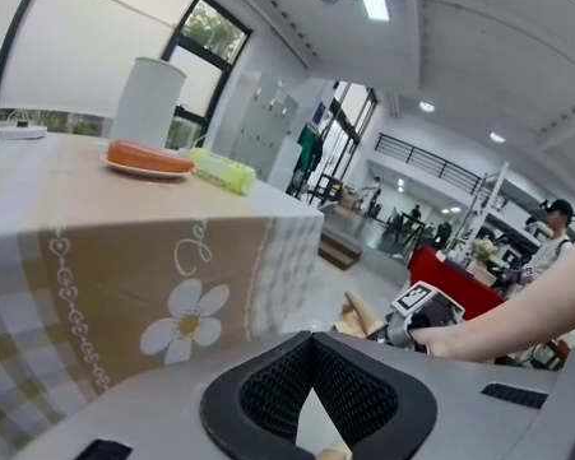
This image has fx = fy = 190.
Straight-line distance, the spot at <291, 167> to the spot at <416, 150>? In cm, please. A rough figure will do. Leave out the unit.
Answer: 388
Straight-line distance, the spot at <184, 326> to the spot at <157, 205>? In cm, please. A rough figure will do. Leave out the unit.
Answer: 19
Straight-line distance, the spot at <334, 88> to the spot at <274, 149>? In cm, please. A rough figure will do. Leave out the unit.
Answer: 247
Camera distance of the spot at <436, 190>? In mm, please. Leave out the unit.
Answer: 4332
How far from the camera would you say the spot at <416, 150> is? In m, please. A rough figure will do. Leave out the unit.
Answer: 4.57
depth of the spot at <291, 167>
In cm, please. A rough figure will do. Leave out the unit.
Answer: 340
